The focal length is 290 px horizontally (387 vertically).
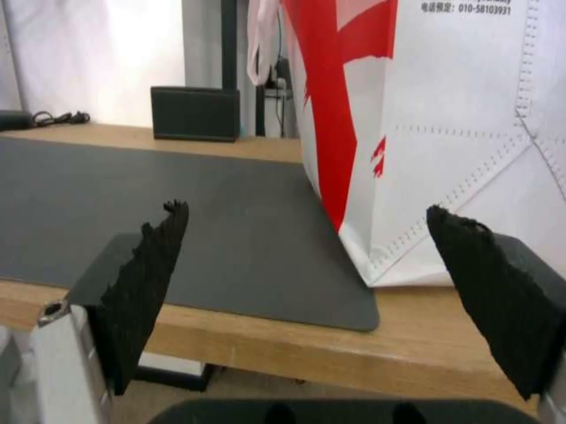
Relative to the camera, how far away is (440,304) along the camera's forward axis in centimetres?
21.5

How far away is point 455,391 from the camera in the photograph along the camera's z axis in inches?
6.62

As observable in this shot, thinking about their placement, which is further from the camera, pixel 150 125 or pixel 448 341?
pixel 150 125

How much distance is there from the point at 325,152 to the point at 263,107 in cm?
139.1

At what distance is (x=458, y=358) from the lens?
173 mm

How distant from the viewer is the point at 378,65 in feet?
0.639

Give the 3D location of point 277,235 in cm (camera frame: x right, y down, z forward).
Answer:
(-0.8, 2.0, 29.9)

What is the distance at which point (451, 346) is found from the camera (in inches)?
7.12

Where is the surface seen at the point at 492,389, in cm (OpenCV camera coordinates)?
(12.1, 7.8, 16.4)

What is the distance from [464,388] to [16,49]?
1.226 meters

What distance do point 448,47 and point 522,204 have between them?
10.2 cm

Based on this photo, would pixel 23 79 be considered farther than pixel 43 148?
Yes

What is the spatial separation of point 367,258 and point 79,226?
303 millimetres

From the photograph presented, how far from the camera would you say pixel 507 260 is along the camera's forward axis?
85 mm

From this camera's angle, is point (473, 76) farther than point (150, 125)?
No

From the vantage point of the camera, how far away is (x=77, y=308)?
72mm

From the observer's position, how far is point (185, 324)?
19.4 cm
